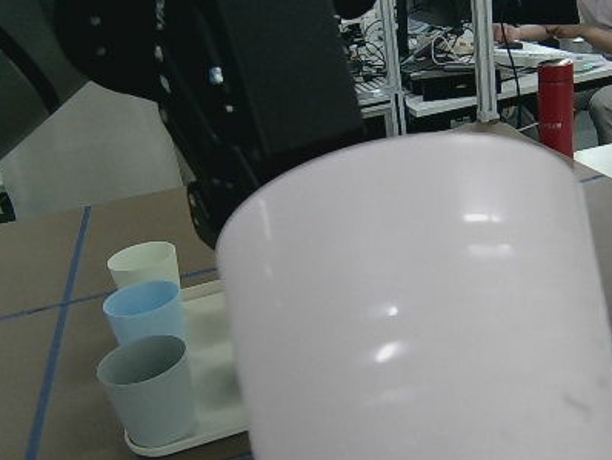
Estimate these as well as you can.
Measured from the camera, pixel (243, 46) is 7 in away.
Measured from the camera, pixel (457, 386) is 5 in away.
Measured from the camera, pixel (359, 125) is 7 in away.
